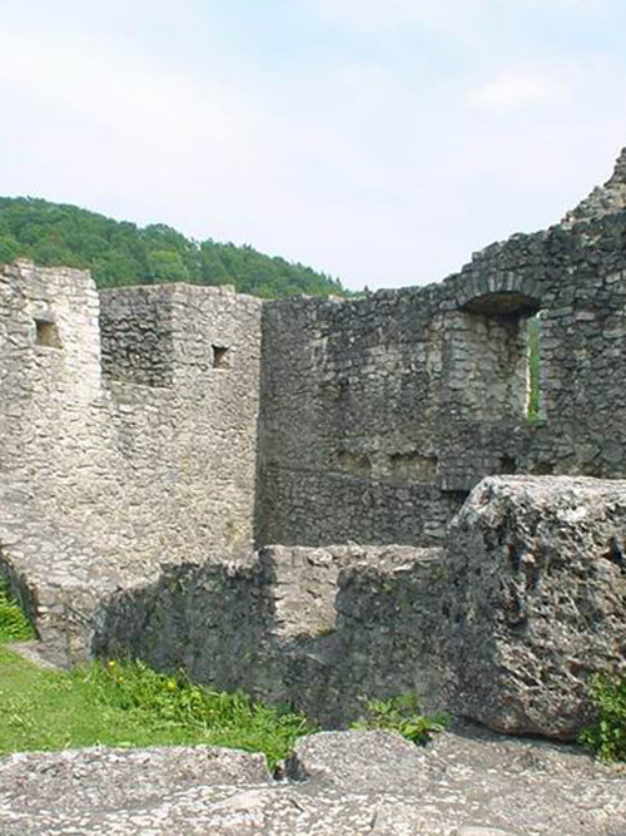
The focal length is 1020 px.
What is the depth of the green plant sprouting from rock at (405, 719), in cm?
401.6
